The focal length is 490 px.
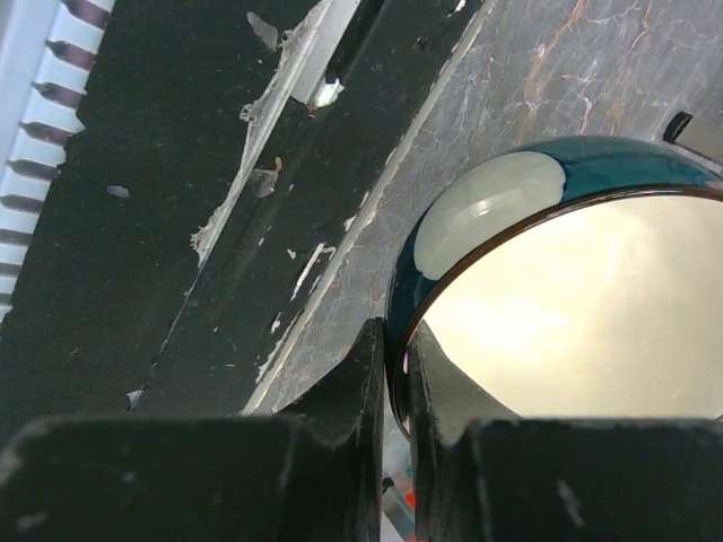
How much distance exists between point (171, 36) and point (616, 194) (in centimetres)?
11.8

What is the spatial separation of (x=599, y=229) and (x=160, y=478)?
0.144 m

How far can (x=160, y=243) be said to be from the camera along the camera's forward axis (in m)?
0.168

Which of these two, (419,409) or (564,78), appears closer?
(419,409)

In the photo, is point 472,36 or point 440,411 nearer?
point 440,411

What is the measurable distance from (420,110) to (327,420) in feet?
0.510

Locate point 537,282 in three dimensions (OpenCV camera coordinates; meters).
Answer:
(0.059, 0.004, 0.158)

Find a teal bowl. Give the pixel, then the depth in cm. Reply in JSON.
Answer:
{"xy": [604, 305], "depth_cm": 15.9}

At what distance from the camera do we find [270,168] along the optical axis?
0.574ft

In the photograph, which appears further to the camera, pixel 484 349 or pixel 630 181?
pixel 484 349

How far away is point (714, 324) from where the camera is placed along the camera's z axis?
140 mm

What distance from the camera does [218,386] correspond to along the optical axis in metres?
0.232

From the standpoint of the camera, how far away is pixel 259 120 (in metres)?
0.160

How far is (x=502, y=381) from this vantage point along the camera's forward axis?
0.555 feet

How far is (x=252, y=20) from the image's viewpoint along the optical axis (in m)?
0.141

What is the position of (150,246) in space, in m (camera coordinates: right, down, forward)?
(-0.069, -0.008, 0.166)

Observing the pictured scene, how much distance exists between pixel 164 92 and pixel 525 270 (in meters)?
0.120

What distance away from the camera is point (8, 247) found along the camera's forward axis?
0.144m
